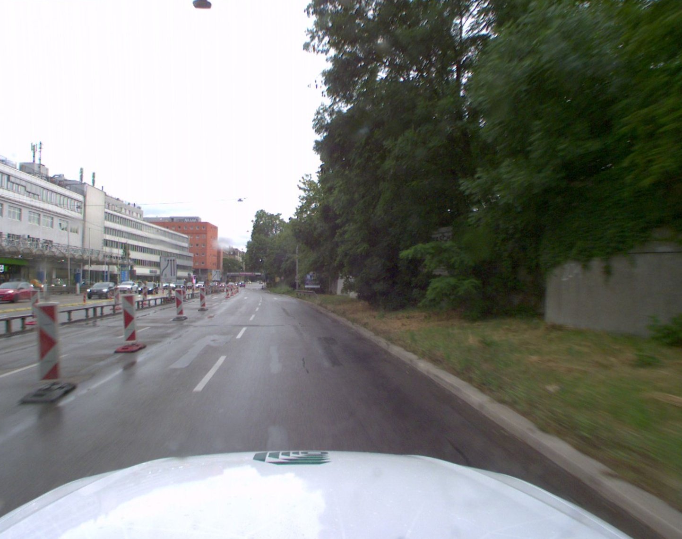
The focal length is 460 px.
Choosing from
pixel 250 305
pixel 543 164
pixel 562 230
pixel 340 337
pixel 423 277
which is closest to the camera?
pixel 543 164

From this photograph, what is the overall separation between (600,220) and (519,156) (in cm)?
279

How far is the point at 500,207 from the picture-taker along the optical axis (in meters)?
10.7

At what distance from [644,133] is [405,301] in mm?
11731

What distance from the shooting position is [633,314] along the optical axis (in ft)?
28.4

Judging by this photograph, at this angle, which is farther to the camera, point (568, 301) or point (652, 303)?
point (568, 301)

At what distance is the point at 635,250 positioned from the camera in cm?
869

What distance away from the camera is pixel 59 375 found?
5.84 meters

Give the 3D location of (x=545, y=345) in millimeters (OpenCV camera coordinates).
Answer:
(3293, 1243, 8014)

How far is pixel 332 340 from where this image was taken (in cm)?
1154

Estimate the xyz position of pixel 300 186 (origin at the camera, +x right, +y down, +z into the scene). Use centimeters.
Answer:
(-398, -759, 4255)

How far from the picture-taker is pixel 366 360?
8.88 meters

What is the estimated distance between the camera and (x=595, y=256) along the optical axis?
30.6 feet

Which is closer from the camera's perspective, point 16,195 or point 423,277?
point 423,277

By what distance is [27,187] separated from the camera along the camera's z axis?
62.1 metres

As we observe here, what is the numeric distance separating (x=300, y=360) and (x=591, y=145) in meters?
6.51

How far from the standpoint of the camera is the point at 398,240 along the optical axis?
18.1m

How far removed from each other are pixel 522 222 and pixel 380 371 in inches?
185

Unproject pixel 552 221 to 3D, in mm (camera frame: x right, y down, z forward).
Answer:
(4396, -997, 10431)

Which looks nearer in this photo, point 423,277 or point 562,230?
point 562,230

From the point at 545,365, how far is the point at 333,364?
346cm

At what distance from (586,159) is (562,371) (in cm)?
520

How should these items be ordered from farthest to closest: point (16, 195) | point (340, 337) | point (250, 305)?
point (16, 195), point (250, 305), point (340, 337)
